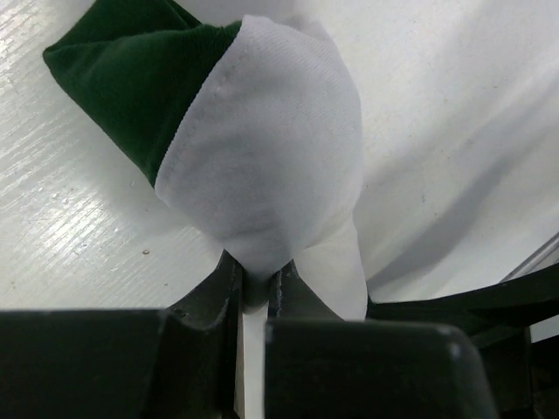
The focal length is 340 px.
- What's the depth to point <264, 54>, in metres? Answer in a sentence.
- As far as I can tell, point <264, 54> is 0.095 m from the camera.
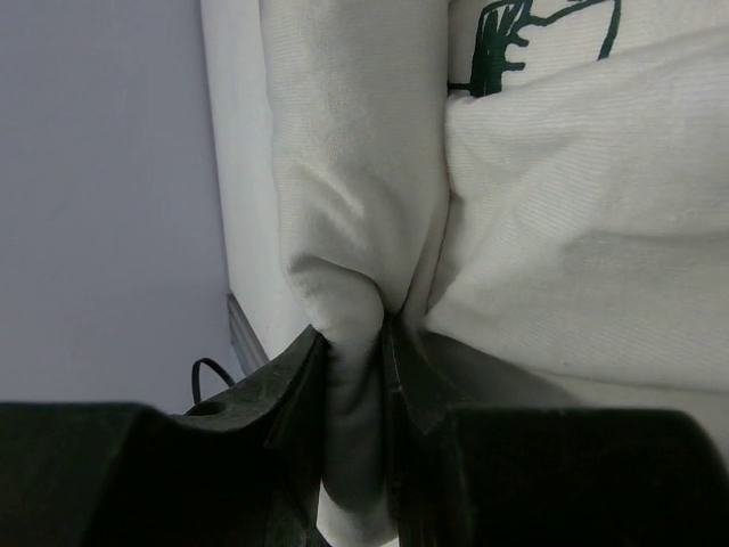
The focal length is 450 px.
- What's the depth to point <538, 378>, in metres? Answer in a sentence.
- As far as I can tell, point <538, 378> is 0.097 m from the camera.
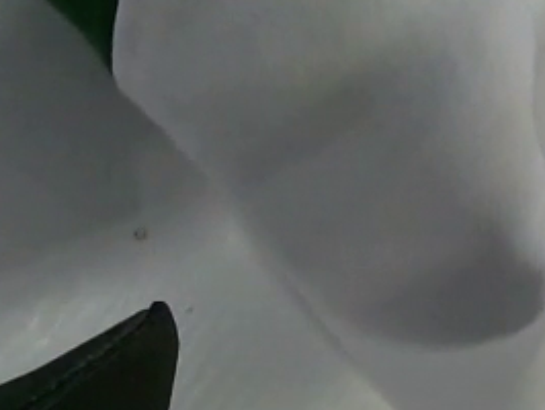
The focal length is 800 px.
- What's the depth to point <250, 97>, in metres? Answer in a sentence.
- As far as I can tell, point <250, 97> is 0.121 m from the camera.
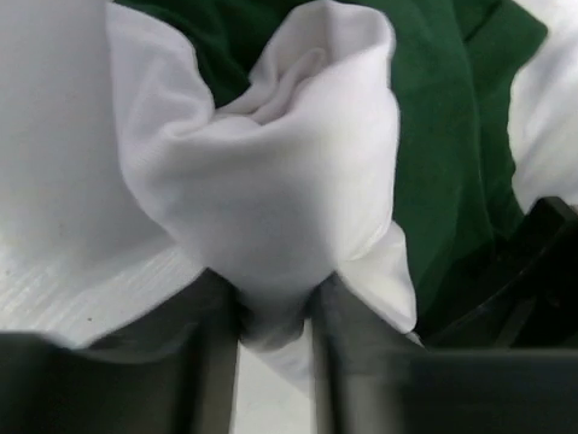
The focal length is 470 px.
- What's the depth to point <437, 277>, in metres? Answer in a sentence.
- As far as I can tell, point <437, 277> is 0.230 m from the camera.
